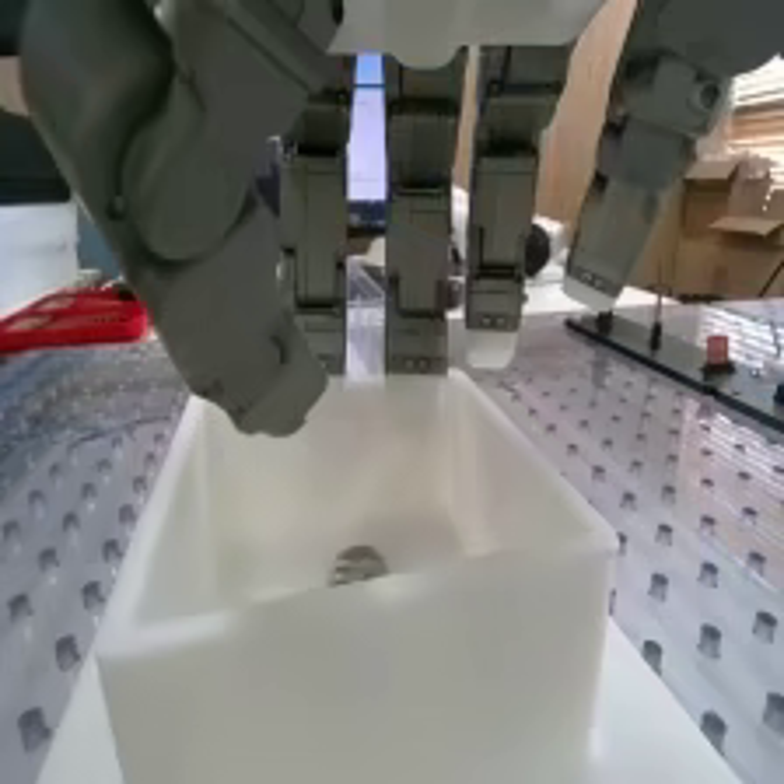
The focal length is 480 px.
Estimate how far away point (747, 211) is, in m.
2.898
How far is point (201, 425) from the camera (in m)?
0.171
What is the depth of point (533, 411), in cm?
33.7
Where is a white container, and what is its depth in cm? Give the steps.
Position in the image: (376, 684)
Edge pixels: (120, 579), (610, 579)
Size in the image = 610 - 120 = 490 px
True size ≈ 10.8 cm
Distance = focal length · true size / size in the image = 480 · 10.8 / 490 = 10.6 cm
